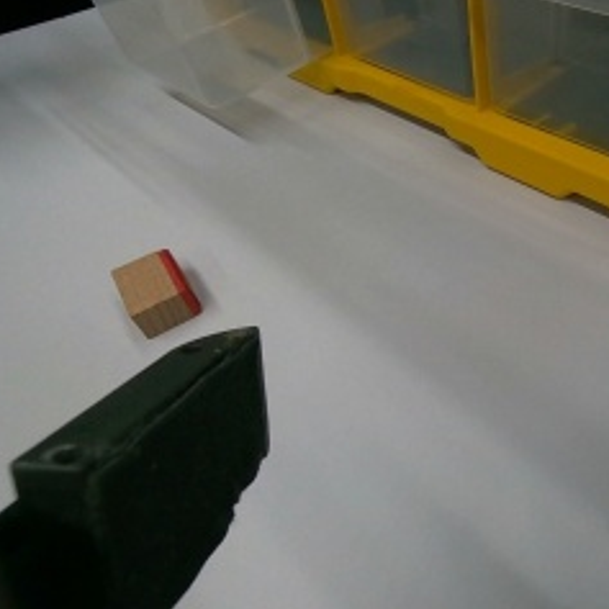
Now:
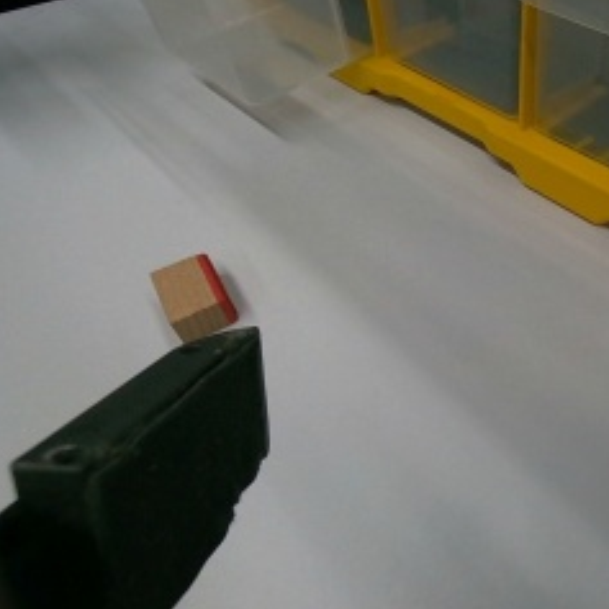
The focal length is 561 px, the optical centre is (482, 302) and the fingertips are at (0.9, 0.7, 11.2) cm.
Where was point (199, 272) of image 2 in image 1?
[160, 266]
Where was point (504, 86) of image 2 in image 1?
[462, 72]
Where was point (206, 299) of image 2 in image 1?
[167, 292]
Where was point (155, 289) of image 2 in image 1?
[116, 285]
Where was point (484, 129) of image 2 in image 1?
[443, 114]
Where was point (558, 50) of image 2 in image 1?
[510, 30]
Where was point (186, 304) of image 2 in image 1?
[146, 298]
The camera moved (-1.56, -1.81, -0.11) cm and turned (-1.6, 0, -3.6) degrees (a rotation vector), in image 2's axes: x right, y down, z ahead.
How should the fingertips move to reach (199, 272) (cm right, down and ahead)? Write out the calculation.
In image 1: (160, 266)
Lens distortion: small
Corrected for the turn = (160, 266) rotated by (1.6, 0, 3.6) degrees = (163, 230)
Shift in y = 230 − 272 = -42 px
Pixels from centre = 230 − 302 = -72 px
Depth = (focal length × move down − pixels from centre × move ahead) ÷ shift = (561 × (-1.81) − (-72) × (-0.11)) ÷ (-42) = (-1015.41 − 7.92) ÷ (-42) = -1023.33 ÷ (-42) = 24.4 cm
Right of the camera = (x − centre x) × depth ÷ focal length = (199 − 482) × 24.4 ÷ 561 = -12.3 cm
Down from the camera = (y − centre y) × depth ÷ focal length = (272 − 302) × 24.4 ÷ 561 = -1.3 cm
Offset = (right, down, depth) − fingertips = (-12.3, -1.3, 24.4) − (0.9, 0.7, 11.2) = (-13.2, -2.0, 13.2) cm
Would closing now pinch that exact spot? no
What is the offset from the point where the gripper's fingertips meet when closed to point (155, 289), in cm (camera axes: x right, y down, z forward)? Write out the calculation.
In image 1: (116, 285)
Lens distortion: small
Corrected for the turn = (116, 285) rotated by (1.6, 0, 3.6) degrees = (118, 246)
Shift in y = 246 − 289 = -43 px
Pixels from centre = 246 − 302 = -56 px
Depth = (focal length × move down − pixels from centre × move ahead) ÷ shift = (561 × (-1.81) − (-56) × (-0.11)) ÷ (-43) = (-1015.41 − 6.16) ÷ (-43) = -1021.57 ÷ (-43) = 23.8 cm
Right of the camera = (x − centre x) × depth ÷ focal length = (155 − 482) × 23.8 ÷ 561 = -13.9 cm
Down from the camera = (y − centre y) × depth ÷ focal length = (289 − 302) × 23.8 ÷ 561 = -0.6 cm
Offset = (right, down, depth) − fingertips = (-13.9, -0.6, 23.8) − (0.9, 0.7, 11.2) = (-14.8, -1.3, 12.6) cm
Would closing now pinch that exact spot? no
